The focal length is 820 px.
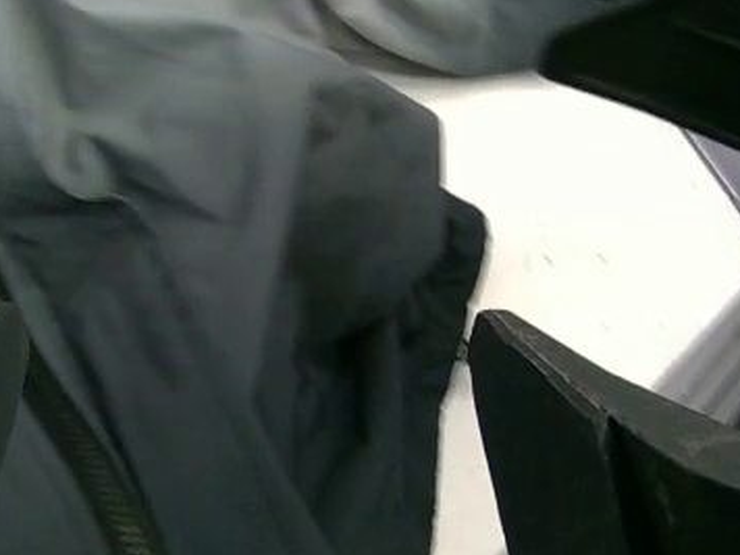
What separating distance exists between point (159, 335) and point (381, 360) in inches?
5.49

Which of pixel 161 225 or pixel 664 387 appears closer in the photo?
pixel 161 225

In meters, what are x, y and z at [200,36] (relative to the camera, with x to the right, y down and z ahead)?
(-0.062, -0.089, 0.292)

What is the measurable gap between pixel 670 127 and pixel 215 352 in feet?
1.730

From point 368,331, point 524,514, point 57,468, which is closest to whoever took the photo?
point 524,514

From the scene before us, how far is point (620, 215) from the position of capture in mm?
610

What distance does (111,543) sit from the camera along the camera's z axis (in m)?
0.270

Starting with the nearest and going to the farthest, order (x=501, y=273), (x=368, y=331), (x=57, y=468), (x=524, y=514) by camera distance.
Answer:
(x=524, y=514), (x=57, y=468), (x=368, y=331), (x=501, y=273)

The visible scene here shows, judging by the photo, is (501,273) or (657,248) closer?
(501,273)

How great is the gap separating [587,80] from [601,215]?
38.6 cm

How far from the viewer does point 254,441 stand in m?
0.291

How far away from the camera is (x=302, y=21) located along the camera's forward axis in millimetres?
406

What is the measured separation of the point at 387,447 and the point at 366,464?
16 mm

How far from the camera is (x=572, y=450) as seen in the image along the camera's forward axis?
0.104 metres

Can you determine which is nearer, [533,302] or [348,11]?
[348,11]

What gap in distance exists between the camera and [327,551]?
315mm

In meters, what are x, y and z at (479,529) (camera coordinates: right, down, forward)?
(0.055, 0.130, 0.438)

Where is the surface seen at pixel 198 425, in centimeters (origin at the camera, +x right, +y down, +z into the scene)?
(-6.0, 5.2, 28.4)

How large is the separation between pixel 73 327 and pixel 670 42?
0.208 meters

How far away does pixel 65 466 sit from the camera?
267mm

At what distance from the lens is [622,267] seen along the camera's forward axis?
58.8 cm

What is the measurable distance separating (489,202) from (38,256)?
12.77 inches

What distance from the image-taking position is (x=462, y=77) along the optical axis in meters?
0.566
